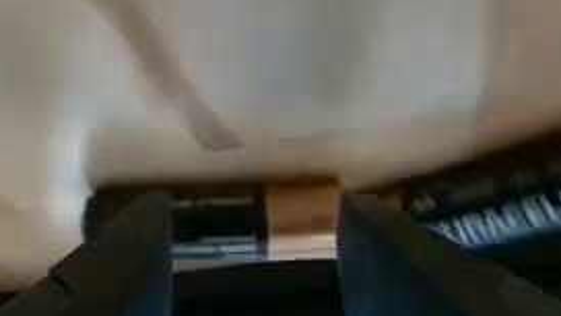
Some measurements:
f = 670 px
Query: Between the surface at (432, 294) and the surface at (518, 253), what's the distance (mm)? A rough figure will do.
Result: Taking depth into account, the surface at (432, 294) and the surface at (518, 253) are 96 mm apart.
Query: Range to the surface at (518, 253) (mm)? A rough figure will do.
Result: The z-distance from the camera to the surface at (518, 253) is 165 mm.
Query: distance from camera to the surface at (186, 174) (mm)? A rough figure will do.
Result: The surface at (186, 174) sits 126 mm from the camera.
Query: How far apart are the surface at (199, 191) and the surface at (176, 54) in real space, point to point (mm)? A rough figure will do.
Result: The distance separating the surface at (199, 191) and the surface at (176, 54) is roughly 47 mm.
